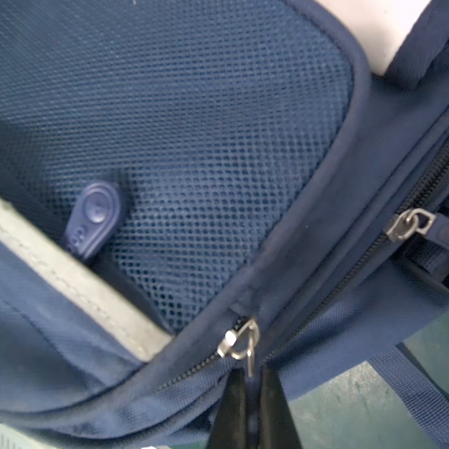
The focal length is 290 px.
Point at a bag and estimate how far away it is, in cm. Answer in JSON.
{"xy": [246, 167], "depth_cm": 7.9}
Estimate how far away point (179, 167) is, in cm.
8.2
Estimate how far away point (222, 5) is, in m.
0.089
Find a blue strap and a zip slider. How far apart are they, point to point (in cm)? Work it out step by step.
Blue strap: pixel (430, 408), depth ≈ 18.7 cm
Zip slider: pixel (249, 331), depth ≈ 8.6 cm
Gap in the image plane ≈ 14.3 cm
Depth gap = 18.7 - 8.6 = 10.1 cm
Total distance = √(gap in the image plane² + depth gap²) = √(14.3² + 10.1²) = 17.5 cm
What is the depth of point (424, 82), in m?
0.088
